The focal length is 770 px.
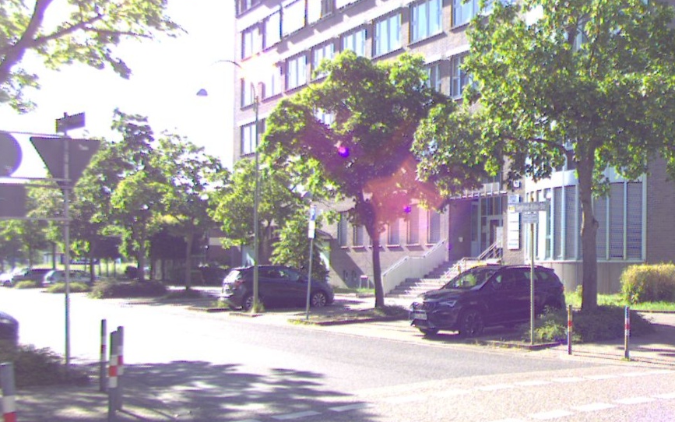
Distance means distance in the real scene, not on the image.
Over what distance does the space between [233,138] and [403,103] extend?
1653 inches

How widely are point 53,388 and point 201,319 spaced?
14.1 m

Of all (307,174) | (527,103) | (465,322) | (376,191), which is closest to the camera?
(527,103)

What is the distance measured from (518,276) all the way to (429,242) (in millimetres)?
22125

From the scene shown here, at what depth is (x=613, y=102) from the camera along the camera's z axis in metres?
13.9

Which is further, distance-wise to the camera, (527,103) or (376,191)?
(376,191)

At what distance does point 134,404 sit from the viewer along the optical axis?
8861 millimetres

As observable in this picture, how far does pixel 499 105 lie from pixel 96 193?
3224cm

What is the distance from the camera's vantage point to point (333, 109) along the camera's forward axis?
24981 mm

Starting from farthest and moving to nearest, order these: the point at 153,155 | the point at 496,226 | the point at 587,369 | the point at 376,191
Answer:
the point at 153,155
the point at 496,226
the point at 376,191
the point at 587,369

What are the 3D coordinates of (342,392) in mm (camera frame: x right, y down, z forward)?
(66, 2140, 9516)

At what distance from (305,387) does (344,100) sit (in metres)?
15.1

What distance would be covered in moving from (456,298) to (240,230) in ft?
50.6

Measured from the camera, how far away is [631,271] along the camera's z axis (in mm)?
24139

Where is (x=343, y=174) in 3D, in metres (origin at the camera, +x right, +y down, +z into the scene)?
(0.25, -1.09, 24.24)

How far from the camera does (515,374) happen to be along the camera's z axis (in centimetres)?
1049

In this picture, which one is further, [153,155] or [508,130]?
[153,155]

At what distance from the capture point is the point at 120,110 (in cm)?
4485

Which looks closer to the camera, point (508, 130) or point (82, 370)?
point (82, 370)

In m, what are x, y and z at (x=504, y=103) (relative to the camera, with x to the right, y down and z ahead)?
(3.39, -2.12, 15.55)

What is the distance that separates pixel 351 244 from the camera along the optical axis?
47218 millimetres

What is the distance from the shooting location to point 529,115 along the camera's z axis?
52.7 feet

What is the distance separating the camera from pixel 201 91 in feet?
86.4
